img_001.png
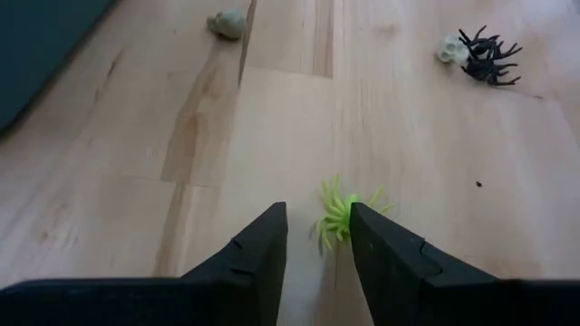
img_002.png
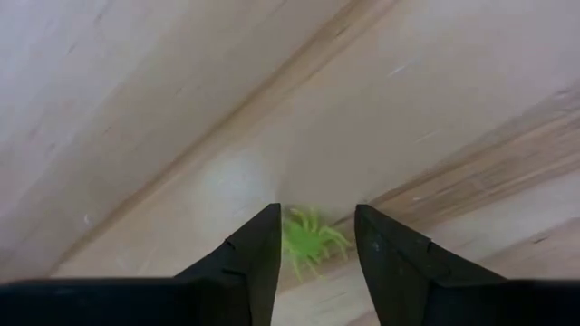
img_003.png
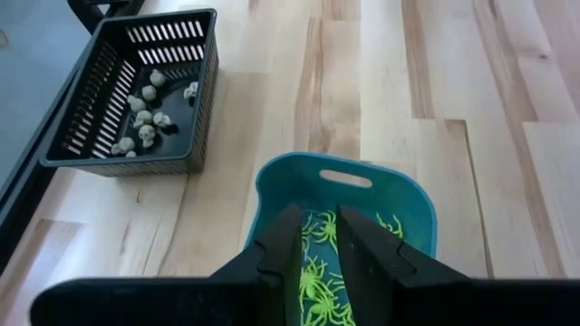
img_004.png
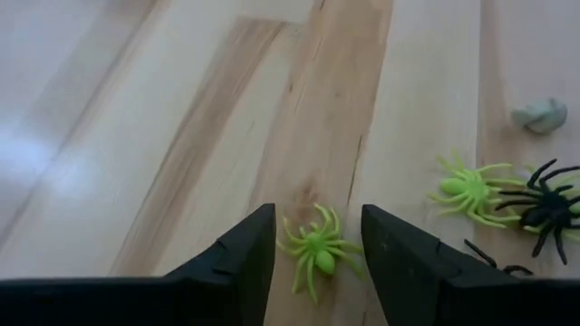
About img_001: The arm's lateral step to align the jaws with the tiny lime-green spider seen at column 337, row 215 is 7 mm to the right.
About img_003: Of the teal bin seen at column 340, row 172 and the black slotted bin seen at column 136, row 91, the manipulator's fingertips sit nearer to the teal bin.
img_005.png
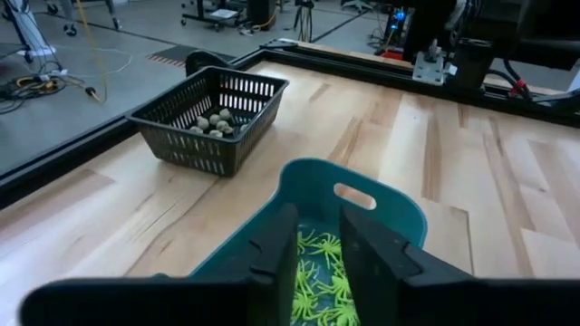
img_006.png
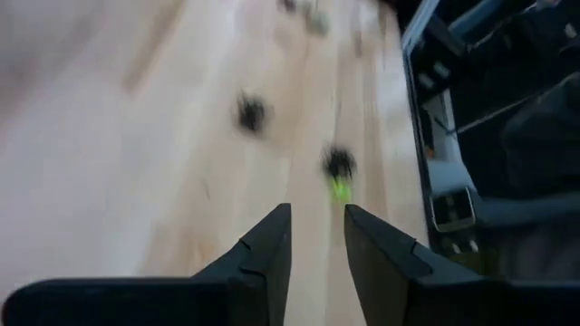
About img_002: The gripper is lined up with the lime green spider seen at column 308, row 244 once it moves 4 mm to the left and 13 mm down.
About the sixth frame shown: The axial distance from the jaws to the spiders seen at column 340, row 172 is 169 mm.
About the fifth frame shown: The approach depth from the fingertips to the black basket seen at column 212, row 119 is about 254 mm.
